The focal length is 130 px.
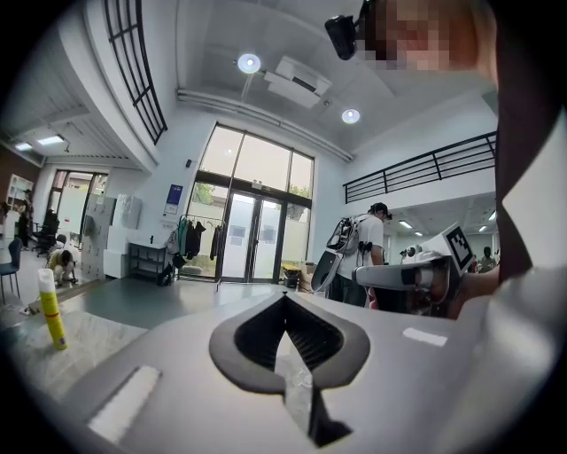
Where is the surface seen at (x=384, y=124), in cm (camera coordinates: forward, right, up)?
(296.4, 318.4, 321.7)

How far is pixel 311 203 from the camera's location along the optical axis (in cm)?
417.5

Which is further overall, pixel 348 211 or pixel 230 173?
pixel 348 211

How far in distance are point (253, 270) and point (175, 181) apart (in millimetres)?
2807

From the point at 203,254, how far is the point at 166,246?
0.832 m

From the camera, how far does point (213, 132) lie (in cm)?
300.3

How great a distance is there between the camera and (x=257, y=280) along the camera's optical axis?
10.882 feet

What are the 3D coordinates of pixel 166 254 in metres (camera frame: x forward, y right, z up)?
(2.219, -2.386, -0.553)

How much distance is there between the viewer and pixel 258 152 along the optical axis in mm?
3578

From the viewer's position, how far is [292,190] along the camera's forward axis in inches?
156.62

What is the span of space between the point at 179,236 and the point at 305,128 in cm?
462.8

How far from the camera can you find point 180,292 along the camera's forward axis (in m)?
1.898

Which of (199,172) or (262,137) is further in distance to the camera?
(262,137)

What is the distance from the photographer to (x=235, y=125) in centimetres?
319.4

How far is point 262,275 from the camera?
339.4cm

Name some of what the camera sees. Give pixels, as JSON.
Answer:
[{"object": "spray can", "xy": [51, 309]}]

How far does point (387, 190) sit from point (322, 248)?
8.220ft

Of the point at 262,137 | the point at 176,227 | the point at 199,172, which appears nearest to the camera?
the point at 176,227
